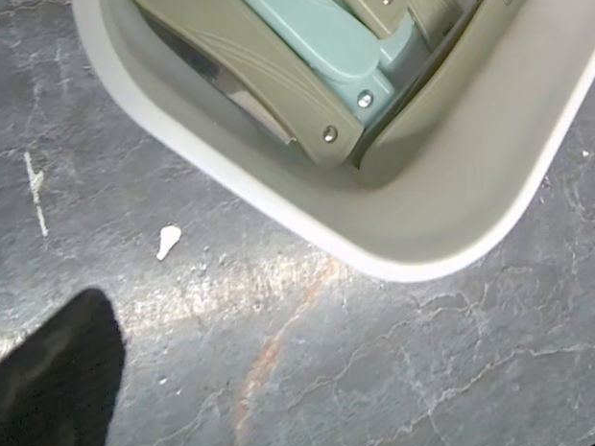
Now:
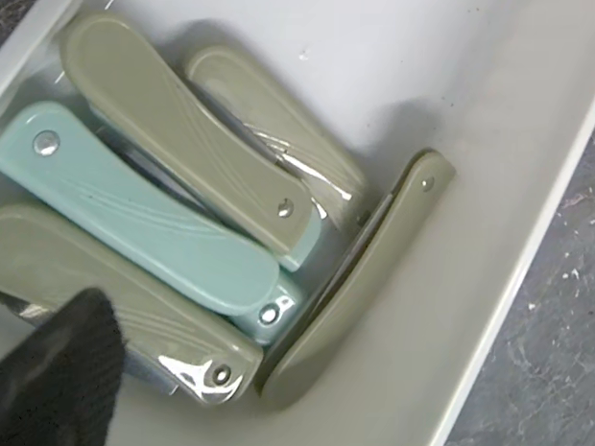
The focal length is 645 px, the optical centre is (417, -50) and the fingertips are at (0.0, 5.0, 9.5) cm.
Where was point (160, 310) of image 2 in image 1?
[282, 61]
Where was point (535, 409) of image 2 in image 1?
[586, 252]
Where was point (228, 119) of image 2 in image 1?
out of view
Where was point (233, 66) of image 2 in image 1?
out of view
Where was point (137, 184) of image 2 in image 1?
out of view
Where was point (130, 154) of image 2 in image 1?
out of view
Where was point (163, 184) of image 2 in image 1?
out of view
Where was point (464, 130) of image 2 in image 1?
out of view
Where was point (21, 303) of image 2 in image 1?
[170, 30]
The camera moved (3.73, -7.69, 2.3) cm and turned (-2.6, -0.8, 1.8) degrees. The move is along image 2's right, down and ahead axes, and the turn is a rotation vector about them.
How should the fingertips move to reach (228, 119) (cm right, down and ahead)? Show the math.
In image 1: out of view, so can't triangulate
Estimated depth ≈ 22.2 cm
Right of the camera ≈ -6.5 cm
Down from the camera ≈ 5.4 cm
Offset = (right, down, depth) − fingertips = (-6.5, 5.4, 22.2) − (0.0, 5.0, 9.5) = (-6.5, 0.4, 12.7) cm
If I closed now, would that point be between the fingertips? no
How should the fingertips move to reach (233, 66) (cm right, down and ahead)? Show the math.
In image 1: out of view, so can't triangulate
Estimated depth ≈ 22.0 cm
Right of the camera ≈ -6.3 cm
Down from the camera ≈ 3.7 cm
Offset = (right, down, depth) − fingertips = (-6.3, 3.7, 22.0) − (0.0, 5.0, 9.5) = (-6.3, -1.3, 12.5) cm
If I closed now, would that point be between the fingertips? no
